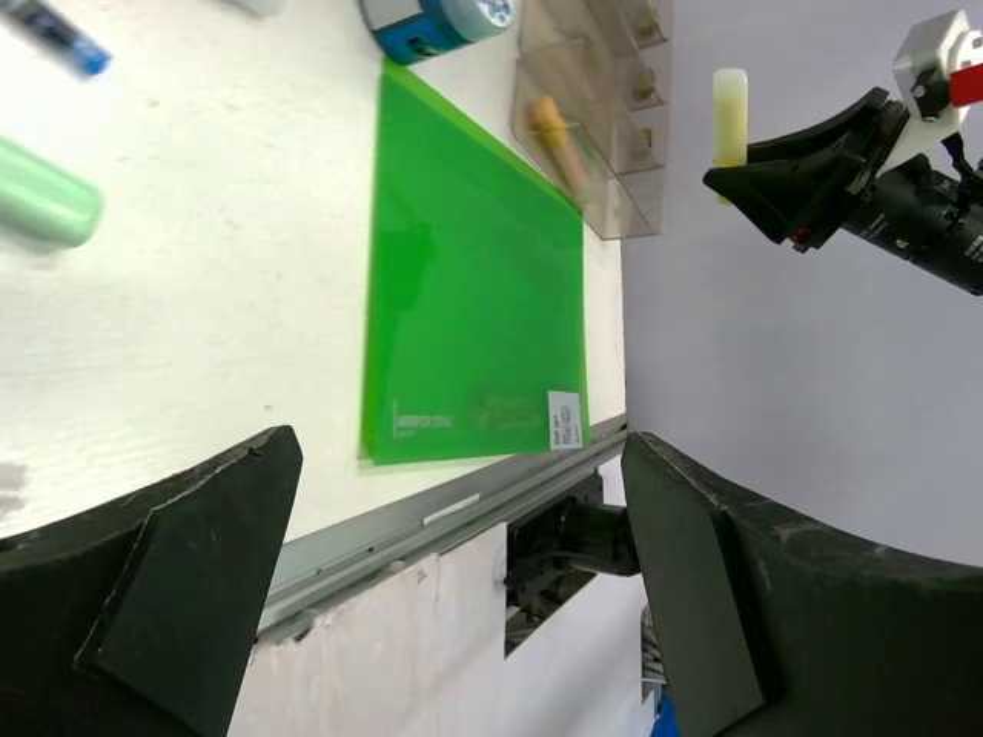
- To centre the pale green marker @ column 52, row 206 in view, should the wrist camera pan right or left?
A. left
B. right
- A
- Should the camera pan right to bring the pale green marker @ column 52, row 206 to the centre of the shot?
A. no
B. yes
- A
